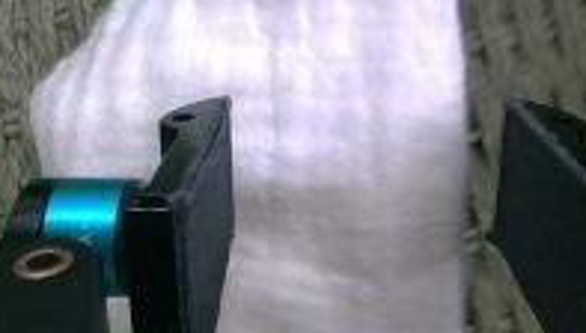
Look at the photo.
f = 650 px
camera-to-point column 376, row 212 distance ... 15 centimetres.
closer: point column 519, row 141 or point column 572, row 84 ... Point column 519, row 141.
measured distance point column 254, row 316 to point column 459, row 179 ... 5 centimetres.
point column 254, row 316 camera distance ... 14 centimetres.
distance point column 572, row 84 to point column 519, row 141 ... 7 centimetres.
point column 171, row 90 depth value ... 14 centimetres.
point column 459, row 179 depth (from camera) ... 14 centimetres.
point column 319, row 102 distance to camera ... 14 centimetres.
